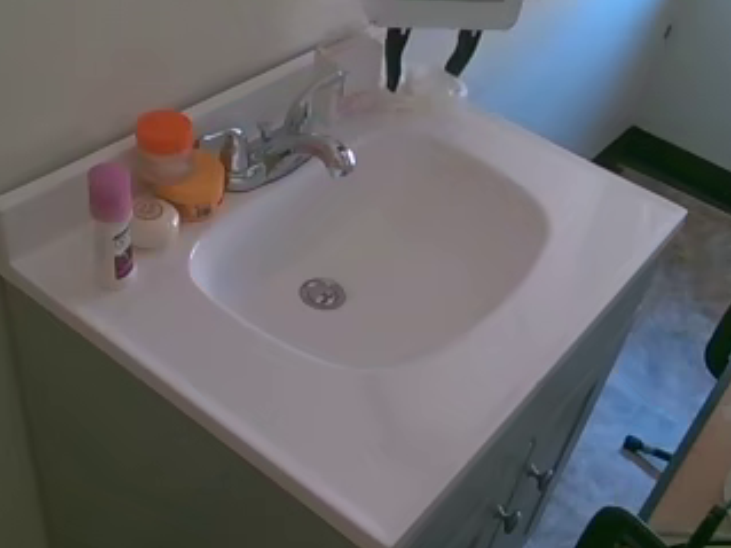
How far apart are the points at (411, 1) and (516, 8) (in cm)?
13.8
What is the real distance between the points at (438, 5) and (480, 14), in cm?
5.9
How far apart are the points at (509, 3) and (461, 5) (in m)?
0.06
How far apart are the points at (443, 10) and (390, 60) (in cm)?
8.8
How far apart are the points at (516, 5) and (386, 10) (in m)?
0.17
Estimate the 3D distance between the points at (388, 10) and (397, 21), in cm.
2.1
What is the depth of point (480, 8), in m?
1.09
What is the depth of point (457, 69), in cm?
115.5
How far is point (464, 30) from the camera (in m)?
1.12
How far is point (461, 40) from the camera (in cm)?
112.4
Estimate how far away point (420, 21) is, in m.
1.08
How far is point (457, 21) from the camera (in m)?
1.09
